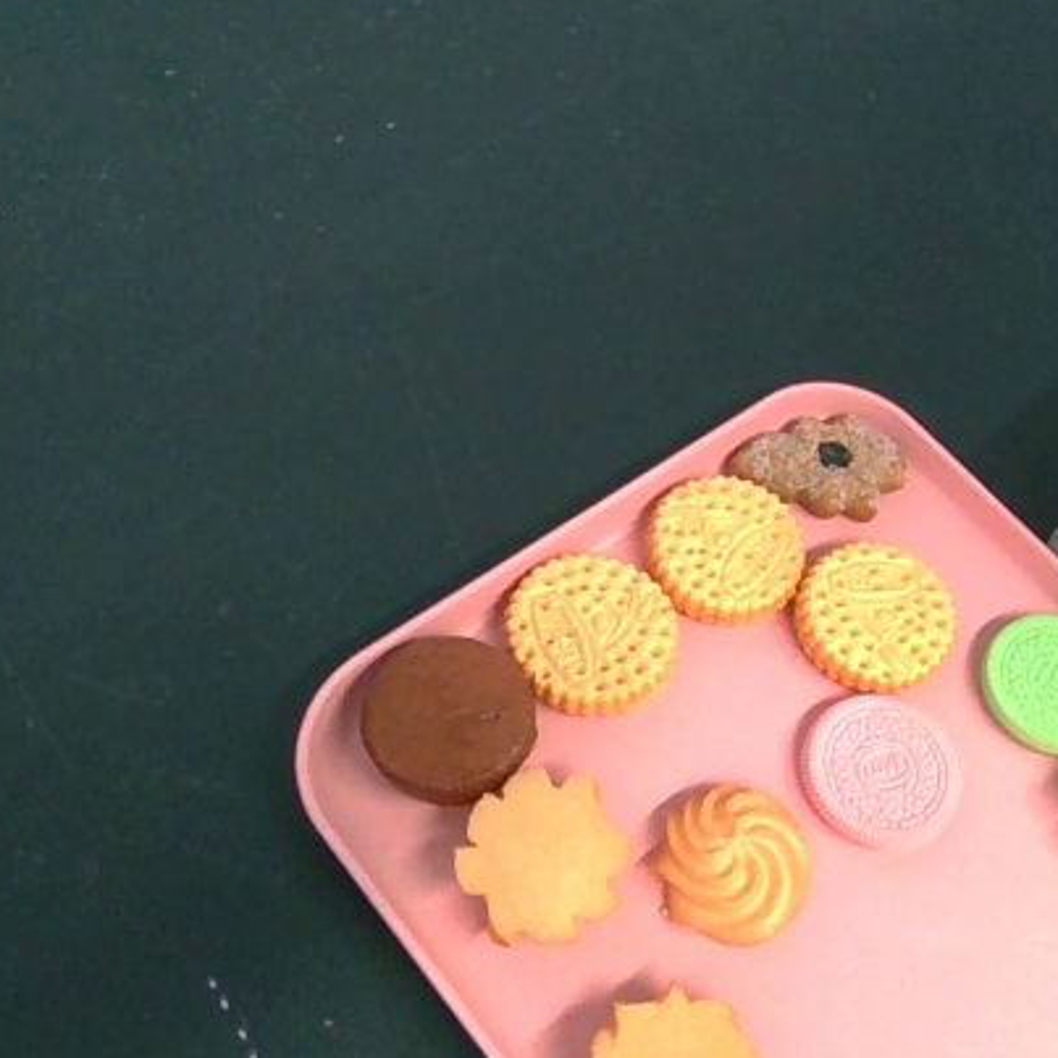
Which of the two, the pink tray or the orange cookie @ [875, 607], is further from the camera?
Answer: The orange cookie
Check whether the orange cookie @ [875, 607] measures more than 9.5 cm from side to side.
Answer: Nope
